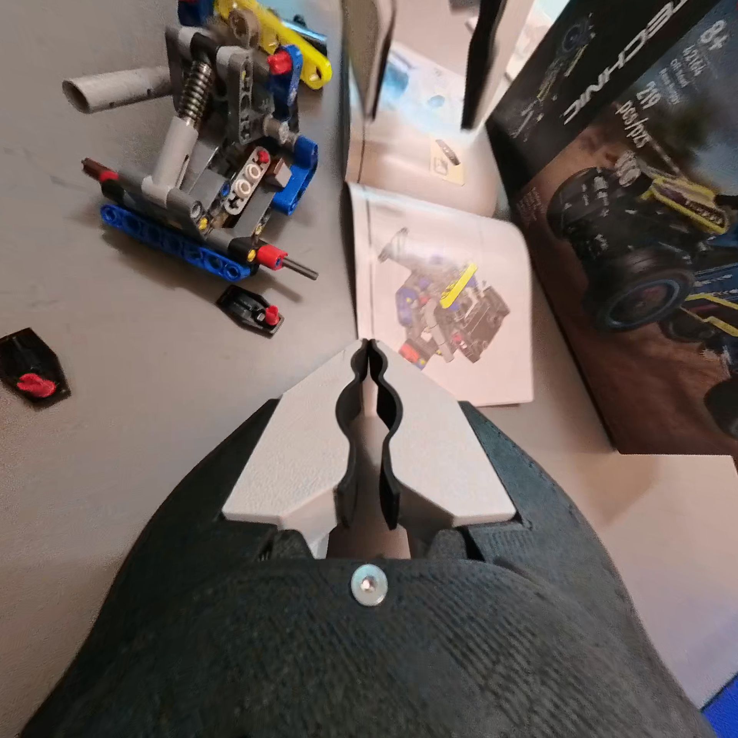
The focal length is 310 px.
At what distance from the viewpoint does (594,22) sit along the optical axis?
0.536ft

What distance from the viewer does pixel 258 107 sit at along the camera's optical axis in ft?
0.39

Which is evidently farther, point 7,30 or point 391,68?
point 391,68

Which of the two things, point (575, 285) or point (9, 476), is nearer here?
point (9, 476)

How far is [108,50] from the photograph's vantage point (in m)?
0.14

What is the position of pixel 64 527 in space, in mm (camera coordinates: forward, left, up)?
(101, 99, -52)

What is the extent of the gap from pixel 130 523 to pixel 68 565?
18mm

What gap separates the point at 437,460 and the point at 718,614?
294 millimetres

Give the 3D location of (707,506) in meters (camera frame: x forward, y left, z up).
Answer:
(0.233, -0.254, -0.104)

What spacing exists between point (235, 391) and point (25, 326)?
0.07 m

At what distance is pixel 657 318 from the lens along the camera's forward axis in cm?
16.9

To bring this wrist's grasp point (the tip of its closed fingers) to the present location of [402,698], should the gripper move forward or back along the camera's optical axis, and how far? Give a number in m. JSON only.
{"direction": "back", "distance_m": 0.114}

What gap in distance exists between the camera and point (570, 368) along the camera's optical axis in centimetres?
21.3

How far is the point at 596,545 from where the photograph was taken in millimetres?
59

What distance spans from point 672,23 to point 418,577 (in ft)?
0.80

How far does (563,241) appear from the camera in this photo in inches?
7.87

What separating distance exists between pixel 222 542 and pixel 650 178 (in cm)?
23.5

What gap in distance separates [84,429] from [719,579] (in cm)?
38.4

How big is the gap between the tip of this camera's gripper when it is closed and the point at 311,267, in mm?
48

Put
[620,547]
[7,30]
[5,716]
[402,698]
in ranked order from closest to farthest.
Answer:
[402,698] < [5,716] < [7,30] < [620,547]

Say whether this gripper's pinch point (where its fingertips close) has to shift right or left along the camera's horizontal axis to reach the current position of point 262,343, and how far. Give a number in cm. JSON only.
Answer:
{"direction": "left", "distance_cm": 4.8}

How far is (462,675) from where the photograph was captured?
41 millimetres

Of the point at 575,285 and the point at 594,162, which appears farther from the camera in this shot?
the point at 575,285

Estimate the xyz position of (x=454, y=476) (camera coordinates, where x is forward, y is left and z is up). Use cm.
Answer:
(7.2, -2.0, -2.5)

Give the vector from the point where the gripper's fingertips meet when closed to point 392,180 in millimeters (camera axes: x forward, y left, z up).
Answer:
(29, -14, 96)

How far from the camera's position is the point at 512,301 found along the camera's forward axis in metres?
0.18

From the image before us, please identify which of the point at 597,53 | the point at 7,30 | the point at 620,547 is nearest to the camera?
the point at 7,30
